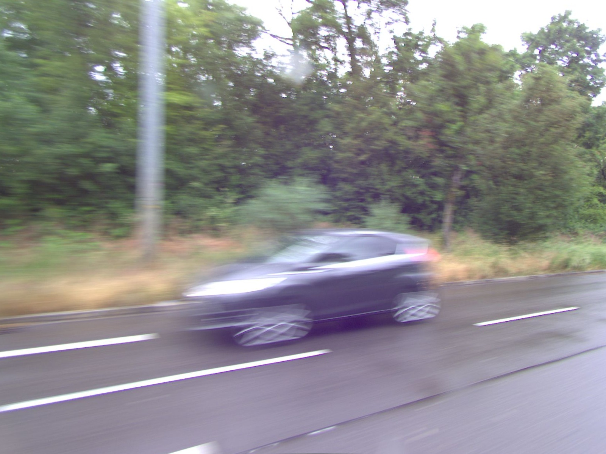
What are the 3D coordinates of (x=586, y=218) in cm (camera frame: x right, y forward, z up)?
(2587, 3283, 70)

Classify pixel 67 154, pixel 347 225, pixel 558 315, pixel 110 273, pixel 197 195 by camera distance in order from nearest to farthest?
pixel 558 315 → pixel 110 273 → pixel 67 154 → pixel 197 195 → pixel 347 225

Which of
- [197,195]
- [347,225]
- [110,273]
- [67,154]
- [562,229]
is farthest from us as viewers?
[562,229]

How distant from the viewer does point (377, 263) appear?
5533 millimetres

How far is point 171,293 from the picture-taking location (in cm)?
692

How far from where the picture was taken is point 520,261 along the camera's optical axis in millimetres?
12159

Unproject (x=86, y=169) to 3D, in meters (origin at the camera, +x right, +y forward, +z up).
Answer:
(-7.46, 13.30, 1.91)

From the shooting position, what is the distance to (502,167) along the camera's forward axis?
1304 cm

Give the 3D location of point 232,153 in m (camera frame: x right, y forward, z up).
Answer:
(-3.35, 18.11, 3.39)

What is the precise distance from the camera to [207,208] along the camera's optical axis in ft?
50.1

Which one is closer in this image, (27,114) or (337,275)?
(337,275)

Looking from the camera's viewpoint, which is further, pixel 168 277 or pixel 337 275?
pixel 168 277

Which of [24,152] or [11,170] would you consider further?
[24,152]

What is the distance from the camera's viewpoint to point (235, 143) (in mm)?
18274

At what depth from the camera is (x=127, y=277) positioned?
6.68 metres

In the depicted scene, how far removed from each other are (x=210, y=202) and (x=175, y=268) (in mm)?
7575

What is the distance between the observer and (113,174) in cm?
1402

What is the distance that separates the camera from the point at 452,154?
11778 mm

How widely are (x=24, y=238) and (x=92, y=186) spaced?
8.30ft

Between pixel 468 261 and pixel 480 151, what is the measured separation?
174 inches

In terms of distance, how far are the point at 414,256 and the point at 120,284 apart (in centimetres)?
500

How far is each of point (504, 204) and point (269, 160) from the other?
445 inches

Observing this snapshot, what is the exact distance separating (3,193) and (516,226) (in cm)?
1719
